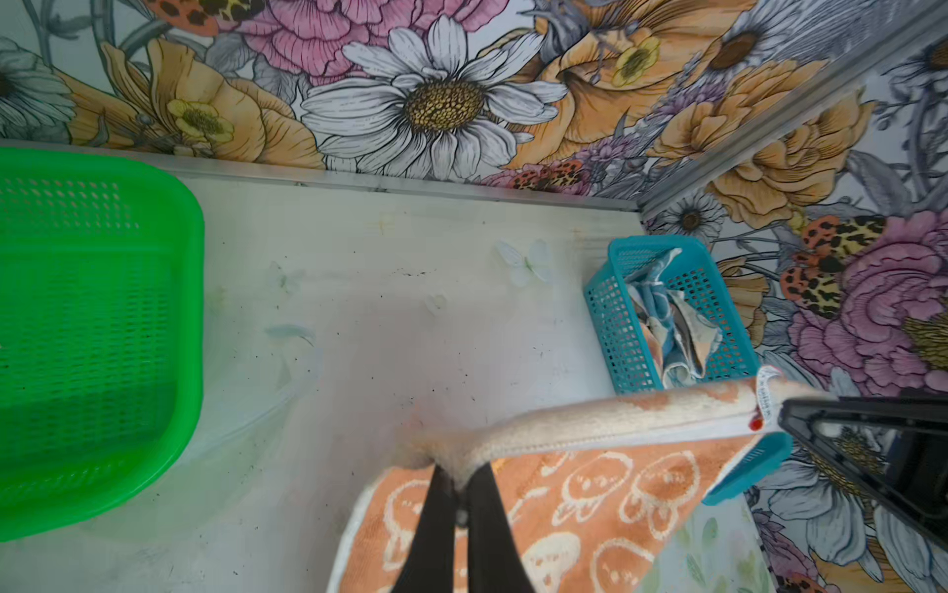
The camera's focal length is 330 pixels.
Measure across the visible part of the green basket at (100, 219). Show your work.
Physical size ~ 26.4 cm
Opposite edges: (101, 156), (101, 512)
Size in the image = 512 - 156 = 356 px
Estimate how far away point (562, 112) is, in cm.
48.7
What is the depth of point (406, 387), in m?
0.421
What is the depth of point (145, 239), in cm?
34.9
